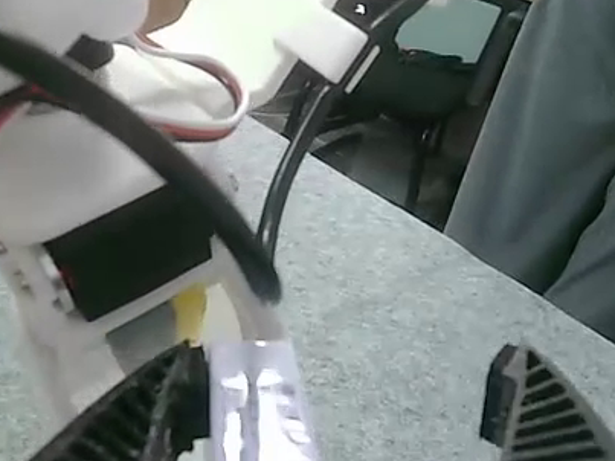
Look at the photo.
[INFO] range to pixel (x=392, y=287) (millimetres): 488
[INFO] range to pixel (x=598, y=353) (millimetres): 481
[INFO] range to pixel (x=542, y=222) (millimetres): 776
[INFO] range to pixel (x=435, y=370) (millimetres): 430
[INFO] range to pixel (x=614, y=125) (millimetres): 696
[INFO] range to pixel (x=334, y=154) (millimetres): 1808
